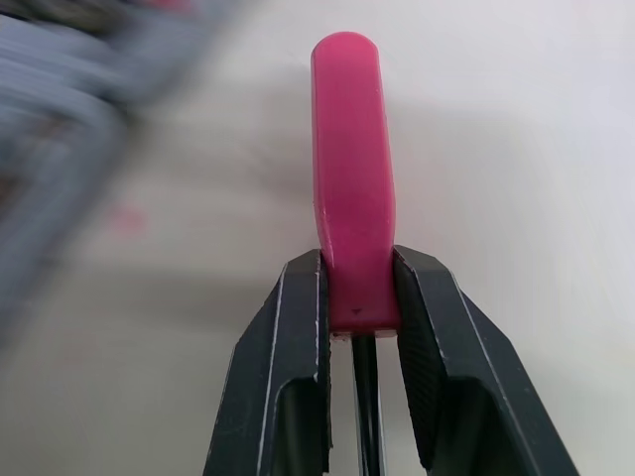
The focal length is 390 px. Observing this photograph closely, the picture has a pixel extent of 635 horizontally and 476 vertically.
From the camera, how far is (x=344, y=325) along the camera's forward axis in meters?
0.081

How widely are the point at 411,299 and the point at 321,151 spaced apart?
0.044 metres

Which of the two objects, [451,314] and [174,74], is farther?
[174,74]

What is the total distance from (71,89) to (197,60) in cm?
4.3

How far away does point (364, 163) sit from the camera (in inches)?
3.73

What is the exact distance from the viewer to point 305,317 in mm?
66

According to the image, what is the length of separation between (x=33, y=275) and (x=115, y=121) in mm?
53

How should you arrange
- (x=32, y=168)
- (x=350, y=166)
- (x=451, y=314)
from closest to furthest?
(x=451, y=314)
(x=350, y=166)
(x=32, y=168)

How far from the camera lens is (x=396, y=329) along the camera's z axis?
8.1cm

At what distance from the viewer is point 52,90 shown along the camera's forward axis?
126 millimetres

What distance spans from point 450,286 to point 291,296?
3.0 cm

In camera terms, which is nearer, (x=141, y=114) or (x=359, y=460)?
(x=359, y=460)

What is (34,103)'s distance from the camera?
125 mm

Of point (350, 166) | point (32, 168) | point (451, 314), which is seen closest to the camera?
point (451, 314)

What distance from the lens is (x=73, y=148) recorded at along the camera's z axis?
0.118m

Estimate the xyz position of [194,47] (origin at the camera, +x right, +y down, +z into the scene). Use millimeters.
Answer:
(-45, -70, 141)

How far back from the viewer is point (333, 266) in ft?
0.283

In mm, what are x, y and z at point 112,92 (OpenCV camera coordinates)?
(-68, -48, 127)

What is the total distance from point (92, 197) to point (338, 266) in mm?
85

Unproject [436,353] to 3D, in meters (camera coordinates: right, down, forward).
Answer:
(0.018, 0.018, 0.061)

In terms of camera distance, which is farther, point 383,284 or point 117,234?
point 117,234

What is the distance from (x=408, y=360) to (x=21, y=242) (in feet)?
0.343

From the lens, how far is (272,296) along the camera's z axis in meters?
0.073
